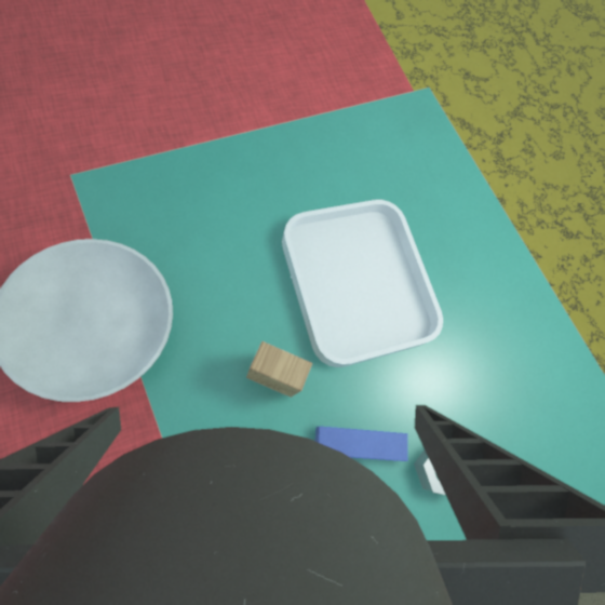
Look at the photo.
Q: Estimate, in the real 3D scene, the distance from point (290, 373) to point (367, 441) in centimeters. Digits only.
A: 10.0
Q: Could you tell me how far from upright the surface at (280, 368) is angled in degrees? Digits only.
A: 90
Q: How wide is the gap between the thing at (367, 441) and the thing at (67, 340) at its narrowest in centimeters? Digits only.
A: 14.7
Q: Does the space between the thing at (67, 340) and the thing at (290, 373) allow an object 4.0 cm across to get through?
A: yep
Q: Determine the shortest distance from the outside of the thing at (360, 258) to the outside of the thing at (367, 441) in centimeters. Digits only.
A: 5.5
